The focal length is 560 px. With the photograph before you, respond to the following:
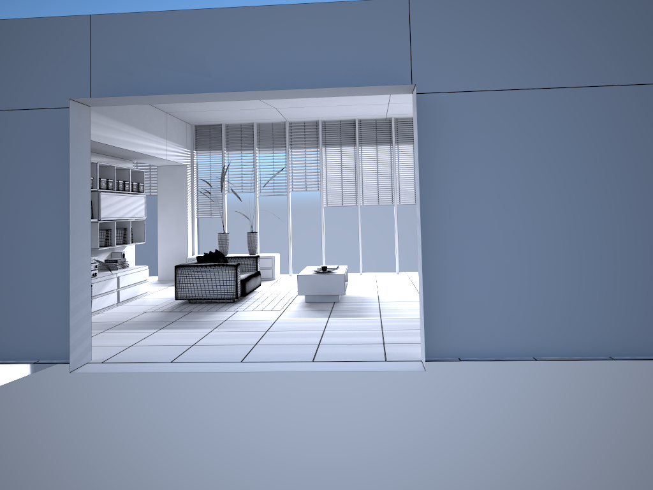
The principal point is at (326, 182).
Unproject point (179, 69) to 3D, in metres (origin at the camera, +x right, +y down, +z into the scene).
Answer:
(-1.30, -0.99, 4.95)

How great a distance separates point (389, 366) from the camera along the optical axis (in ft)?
14.7

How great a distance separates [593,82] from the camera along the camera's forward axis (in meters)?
4.68

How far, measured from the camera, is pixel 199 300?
25.8ft

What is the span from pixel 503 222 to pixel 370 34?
195cm

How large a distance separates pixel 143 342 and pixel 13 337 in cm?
113

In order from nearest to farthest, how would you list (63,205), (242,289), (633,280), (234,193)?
(633,280) < (63,205) < (242,289) < (234,193)

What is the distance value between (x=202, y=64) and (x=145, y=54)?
1.72ft

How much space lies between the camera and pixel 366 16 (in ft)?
15.9

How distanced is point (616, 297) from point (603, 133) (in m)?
1.35

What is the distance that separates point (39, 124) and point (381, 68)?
10.1ft

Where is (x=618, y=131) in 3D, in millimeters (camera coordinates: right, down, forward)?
(2419, -425, 4649)

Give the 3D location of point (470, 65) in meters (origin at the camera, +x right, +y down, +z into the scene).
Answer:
(1.22, -0.99, 4.77)

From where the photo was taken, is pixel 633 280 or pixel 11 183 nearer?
pixel 633 280

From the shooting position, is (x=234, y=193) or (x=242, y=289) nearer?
(x=242, y=289)

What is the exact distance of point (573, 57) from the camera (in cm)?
471

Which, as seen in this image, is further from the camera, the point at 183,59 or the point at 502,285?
the point at 183,59

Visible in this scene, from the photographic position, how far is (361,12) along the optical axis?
4860 millimetres

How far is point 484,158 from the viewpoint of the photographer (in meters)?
4.72

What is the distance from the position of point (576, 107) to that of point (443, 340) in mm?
2231

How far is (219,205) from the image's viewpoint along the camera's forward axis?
1089cm

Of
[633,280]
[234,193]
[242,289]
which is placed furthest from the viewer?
[234,193]

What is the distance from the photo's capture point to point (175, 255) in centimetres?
1090
